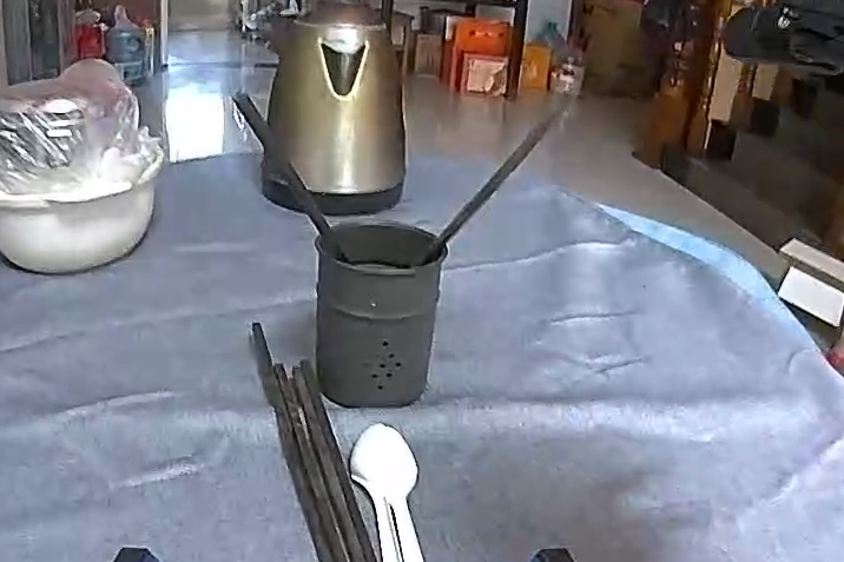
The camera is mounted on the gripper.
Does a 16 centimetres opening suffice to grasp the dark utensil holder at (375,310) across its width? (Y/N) Y
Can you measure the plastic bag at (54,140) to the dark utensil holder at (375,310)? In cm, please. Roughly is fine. 32 centimetres
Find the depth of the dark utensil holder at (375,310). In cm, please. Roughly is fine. 43 centimetres
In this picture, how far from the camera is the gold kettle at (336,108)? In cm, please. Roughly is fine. 69 centimetres
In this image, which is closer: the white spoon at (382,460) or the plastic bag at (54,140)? the white spoon
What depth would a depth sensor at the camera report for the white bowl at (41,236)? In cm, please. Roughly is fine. 57 centimetres
